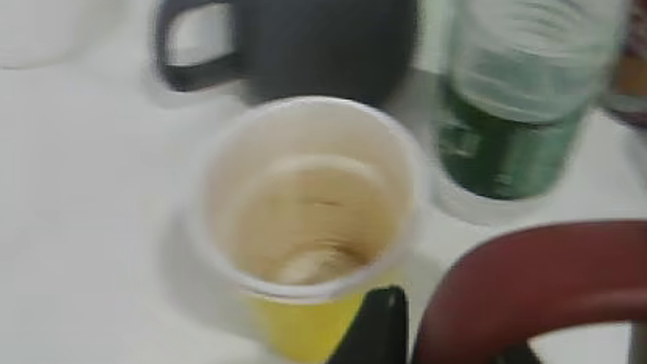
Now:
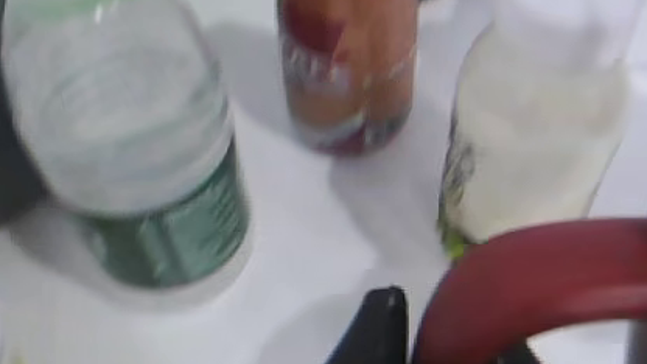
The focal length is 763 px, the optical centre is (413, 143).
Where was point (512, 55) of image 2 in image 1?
out of view
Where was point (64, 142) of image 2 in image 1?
[499, 45]
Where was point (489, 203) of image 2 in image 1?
out of view
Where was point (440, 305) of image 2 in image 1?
on the gripper
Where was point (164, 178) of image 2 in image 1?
[556, 95]
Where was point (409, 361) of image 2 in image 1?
on the gripper
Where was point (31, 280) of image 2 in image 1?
hidden
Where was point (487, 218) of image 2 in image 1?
out of view
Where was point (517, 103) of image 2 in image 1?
out of view
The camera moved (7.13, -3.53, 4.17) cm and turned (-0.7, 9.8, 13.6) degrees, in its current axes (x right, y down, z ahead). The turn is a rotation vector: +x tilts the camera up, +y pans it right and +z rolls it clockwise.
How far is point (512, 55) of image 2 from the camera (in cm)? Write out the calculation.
Same point in image 1: out of view, so can't triangulate
Depth ~ 21.3 cm
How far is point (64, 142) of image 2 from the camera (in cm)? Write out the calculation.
Same point in image 1: (499, 45)
Lens distortion: small
Corrected for the turn = (499, 45) rotated by (0.7, -9.8, -13.6) degrees = (343, 34)
Parallax in x = 343 - 64 = 279 px
Pixels from centre = 343 - 413 = -70 px
Depth = (focal length * move right - pixels from centre * move ahead) / parallax = (763 * 7.13 - (-70) * 4.17) / 279 = (5440.19 - (-291.9)) / 279 = 5732.09 / 279 = 20.5 cm
